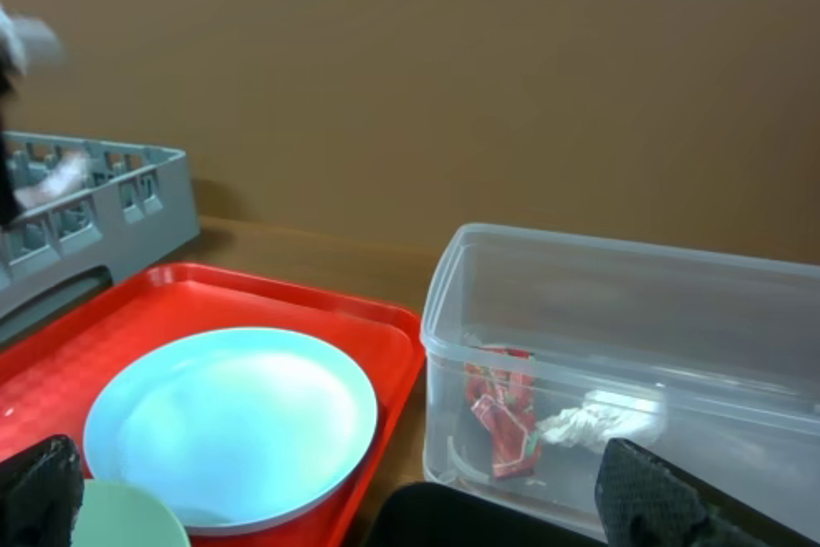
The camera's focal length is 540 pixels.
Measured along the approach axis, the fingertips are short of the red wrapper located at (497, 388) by 15.1cm.
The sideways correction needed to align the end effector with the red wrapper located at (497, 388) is 8.0cm right.
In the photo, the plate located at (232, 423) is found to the left of the gripper.
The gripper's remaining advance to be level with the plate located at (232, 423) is 21.2cm.
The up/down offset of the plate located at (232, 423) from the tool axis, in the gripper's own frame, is 17.5cm down.
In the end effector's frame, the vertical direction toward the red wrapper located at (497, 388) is down.
